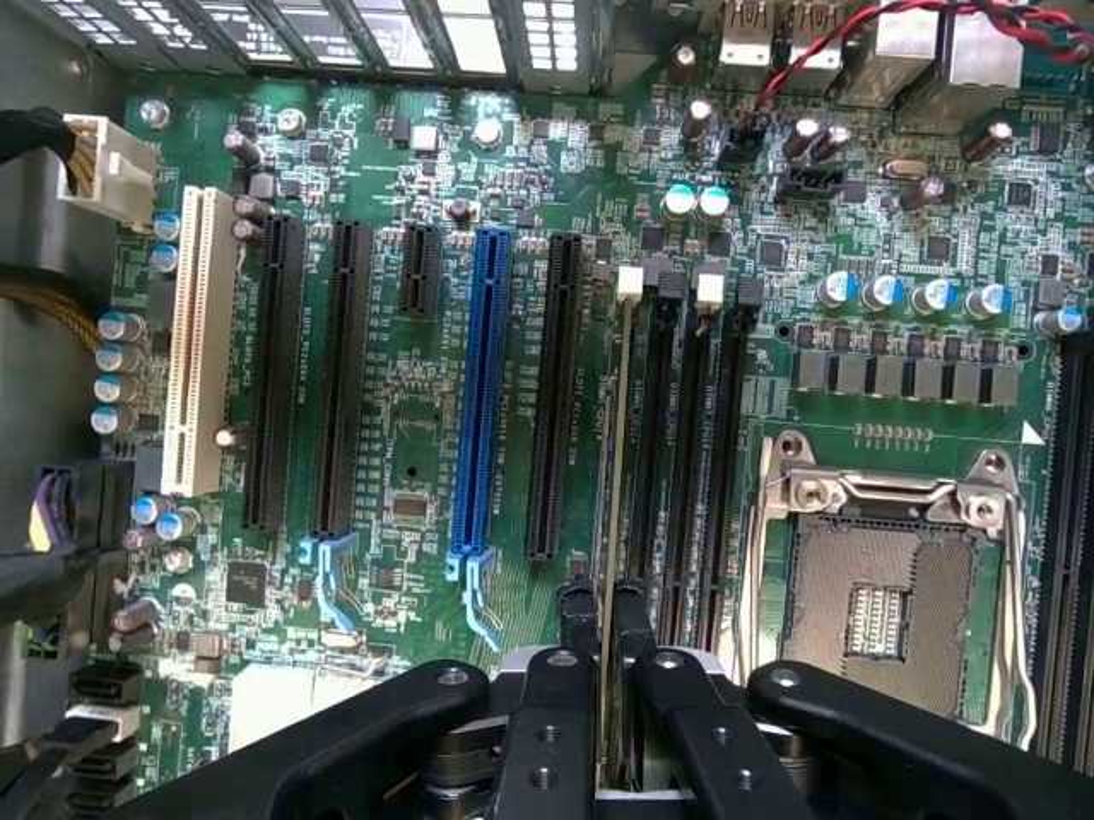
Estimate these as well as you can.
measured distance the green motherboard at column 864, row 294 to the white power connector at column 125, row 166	206 mm
